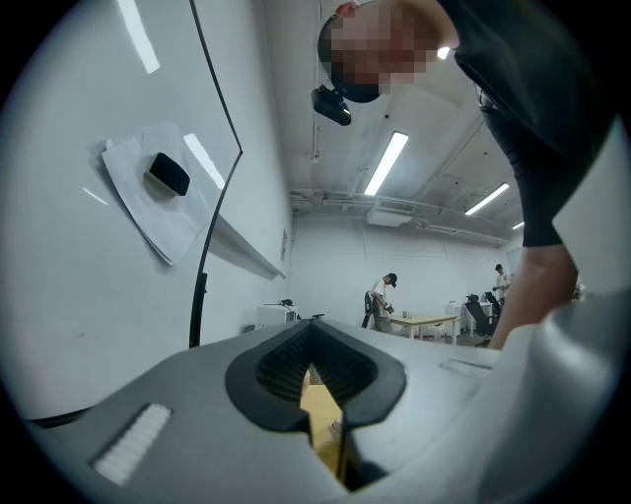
**Question:** please estimate depth for the spot at (393, 145)
Use m. Just the number.
**Answer:** 1.57

**Question:** Which of the spot at (273, 174) and the spot at (211, 139) is at the greater distance from the camera?
**Answer:** spot at (273, 174)

**Question:** Depth of the spot at (292, 220) from the viewer in m? Just the number.
**Answer:** 3.49

